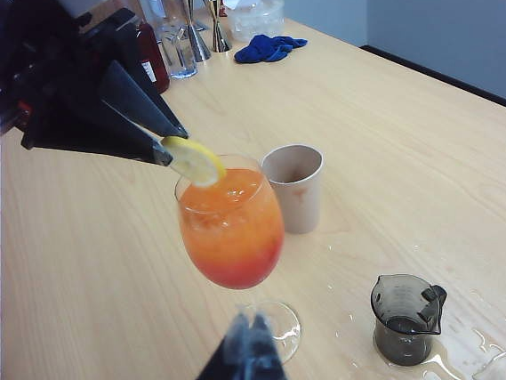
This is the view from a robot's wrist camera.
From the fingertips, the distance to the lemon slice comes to 20.9 cm.
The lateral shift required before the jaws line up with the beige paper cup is 0.3 cm right.
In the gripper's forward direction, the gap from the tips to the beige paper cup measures 37.5 cm.
